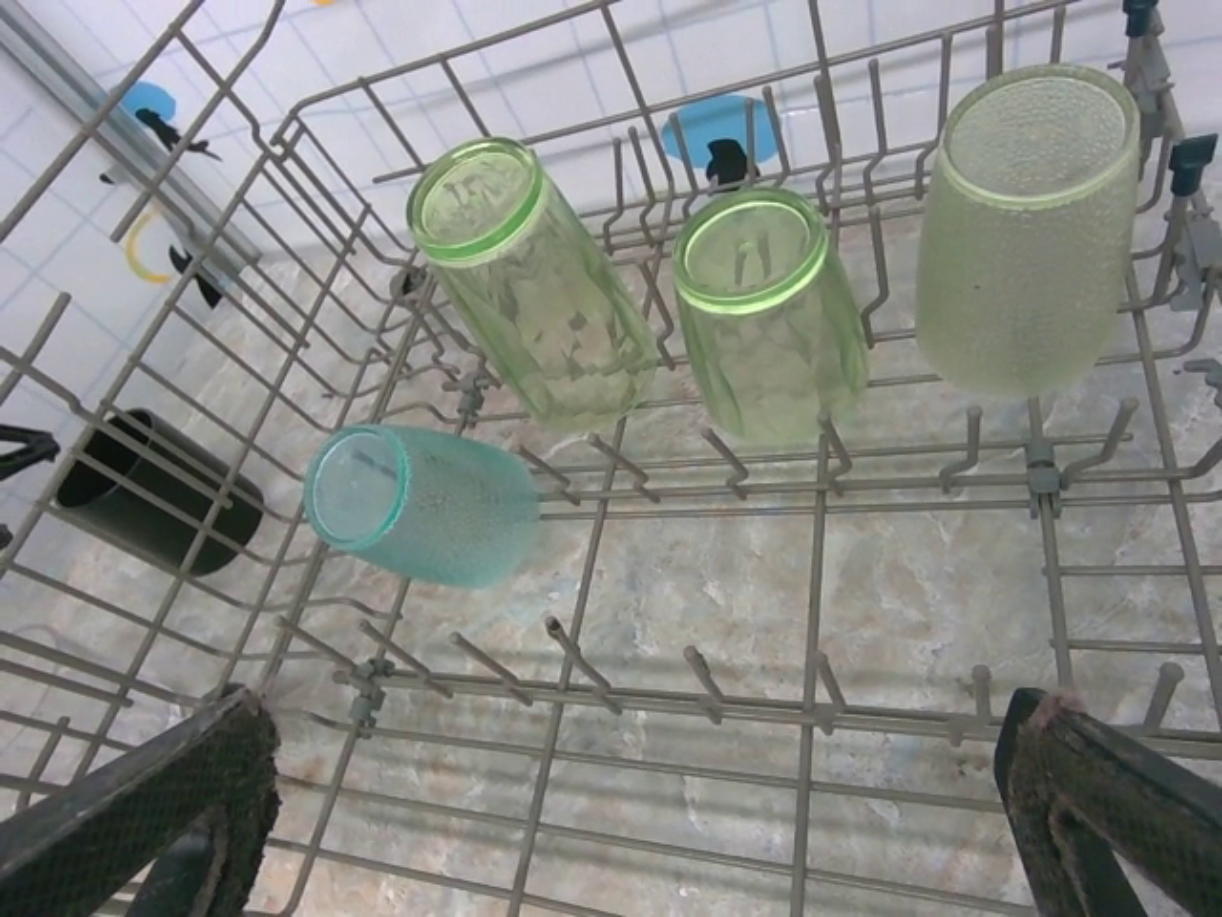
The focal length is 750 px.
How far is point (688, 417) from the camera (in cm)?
43.3
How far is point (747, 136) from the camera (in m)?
0.526
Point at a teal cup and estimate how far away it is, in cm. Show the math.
Pixel: (419, 503)
Edges: (403, 575), (443, 434)
Apparent size = √((443 - 403)² + (575 - 434)²) = 147 px
Actual size ≈ 6.5 cm
Distance = focal length × actual size / apparent size = 750 × 6.5 / 147 = 33.2 cm
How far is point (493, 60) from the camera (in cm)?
53.8
